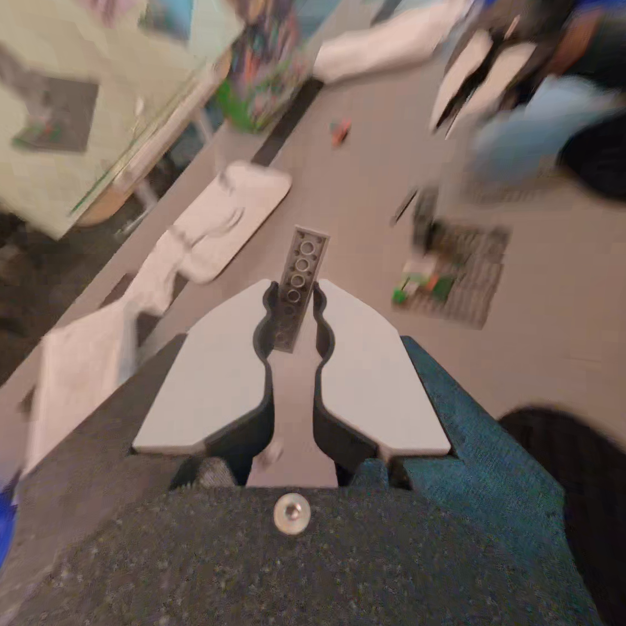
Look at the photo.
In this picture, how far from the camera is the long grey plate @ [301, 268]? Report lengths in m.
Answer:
0.133 m
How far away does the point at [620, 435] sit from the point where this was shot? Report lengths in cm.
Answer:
26.8 cm
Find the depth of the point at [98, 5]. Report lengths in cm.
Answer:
29.4 cm
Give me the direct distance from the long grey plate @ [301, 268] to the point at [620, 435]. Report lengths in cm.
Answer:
31.5 cm
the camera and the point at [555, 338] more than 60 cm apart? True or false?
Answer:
False
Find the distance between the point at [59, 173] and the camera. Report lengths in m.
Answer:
0.286 m
